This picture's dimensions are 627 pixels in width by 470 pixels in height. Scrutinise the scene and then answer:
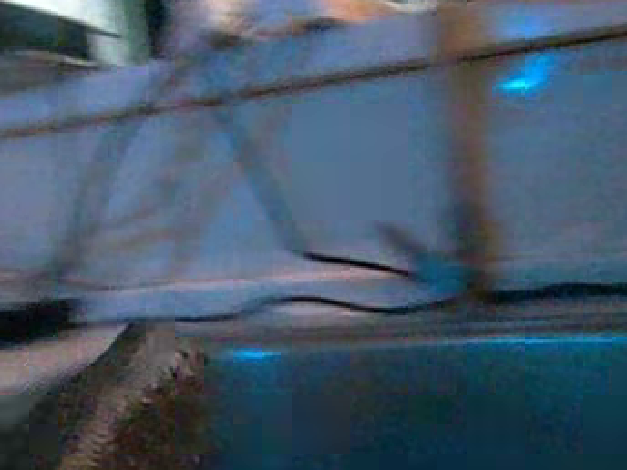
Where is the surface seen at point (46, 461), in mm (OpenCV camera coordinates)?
(-25, 21, 71)

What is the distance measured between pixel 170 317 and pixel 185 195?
117mm

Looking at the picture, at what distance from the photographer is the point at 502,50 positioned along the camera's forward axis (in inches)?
21.54

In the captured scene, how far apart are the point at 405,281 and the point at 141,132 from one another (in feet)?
0.902

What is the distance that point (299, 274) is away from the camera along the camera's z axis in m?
0.661

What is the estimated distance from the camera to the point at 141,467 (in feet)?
0.261

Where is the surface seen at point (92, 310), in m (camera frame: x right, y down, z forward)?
(-0.211, 0.074, 0.736)

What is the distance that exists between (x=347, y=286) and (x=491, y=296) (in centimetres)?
13.0

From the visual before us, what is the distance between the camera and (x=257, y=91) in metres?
0.633

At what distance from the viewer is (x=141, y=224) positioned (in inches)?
28.45

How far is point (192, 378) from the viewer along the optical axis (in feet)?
0.307

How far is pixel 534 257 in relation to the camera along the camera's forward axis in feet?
1.847

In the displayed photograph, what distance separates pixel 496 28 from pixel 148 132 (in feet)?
1.051

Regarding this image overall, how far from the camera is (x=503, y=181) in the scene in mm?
571

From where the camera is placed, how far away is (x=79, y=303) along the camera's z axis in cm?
74.0

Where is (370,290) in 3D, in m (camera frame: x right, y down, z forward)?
(0.050, 0.048, 0.627)

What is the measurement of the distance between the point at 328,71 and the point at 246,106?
0.080 meters

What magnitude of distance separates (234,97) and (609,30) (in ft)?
1.000
